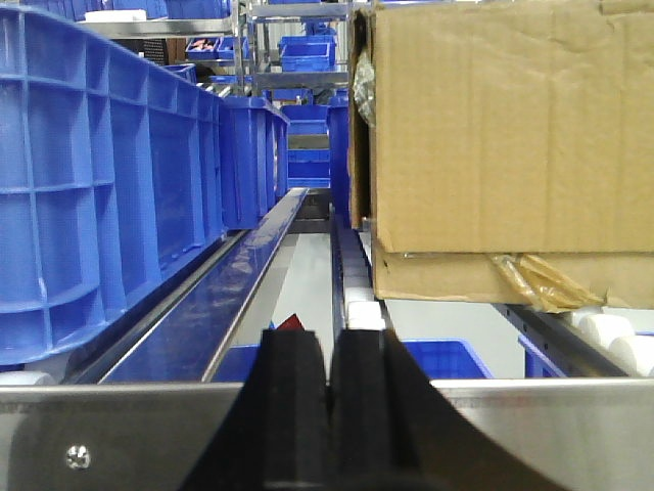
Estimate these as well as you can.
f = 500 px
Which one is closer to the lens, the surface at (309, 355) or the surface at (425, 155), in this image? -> surface at (309, 355)
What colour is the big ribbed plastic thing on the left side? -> It is blue.
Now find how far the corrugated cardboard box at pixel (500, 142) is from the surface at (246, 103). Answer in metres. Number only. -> 0.393
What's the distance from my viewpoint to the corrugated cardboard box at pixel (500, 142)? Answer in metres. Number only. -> 0.326
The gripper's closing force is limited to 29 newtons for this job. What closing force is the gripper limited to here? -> The gripper is limited to 29 newtons.
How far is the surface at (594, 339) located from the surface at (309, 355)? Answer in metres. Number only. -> 0.281
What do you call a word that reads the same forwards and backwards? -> A palindrome.
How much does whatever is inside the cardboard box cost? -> Can't tell from the photo.
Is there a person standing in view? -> No, nobody can be seen in the photo.
